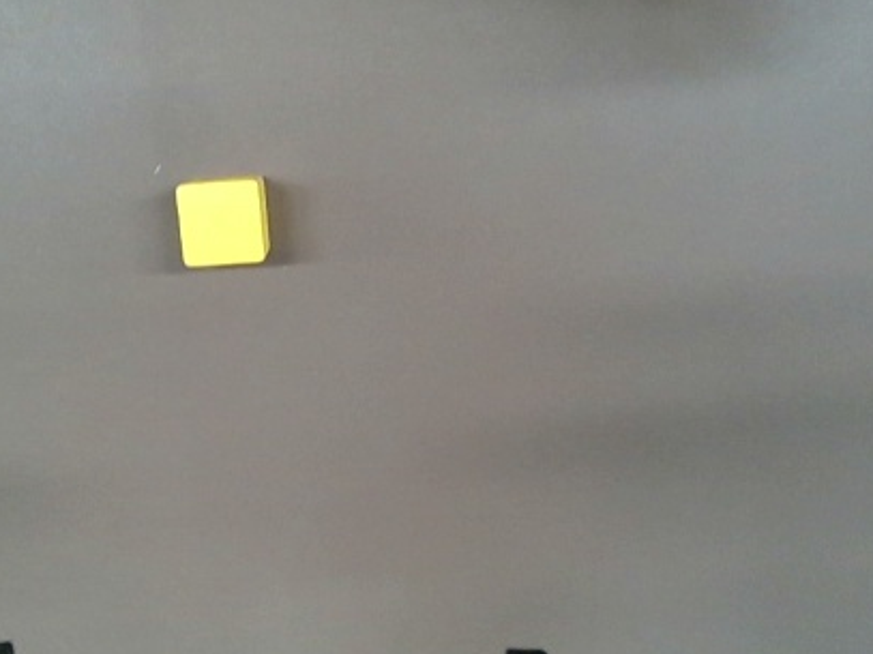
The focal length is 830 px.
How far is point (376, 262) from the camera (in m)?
0.555
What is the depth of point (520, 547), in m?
0.609
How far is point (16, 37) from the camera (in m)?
0.519
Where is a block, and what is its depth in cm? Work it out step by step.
Location: (224, 221)
Endpoints: (178, 227), (268, 218)
Apparent span = sqrt((268 - 178)^2 + (227 - 218)^2) = 90 px
True span: about 5.4 cm
Depth = focal length * true span / apparent span = 830 * 5.4 / 90 = 49.8 cm
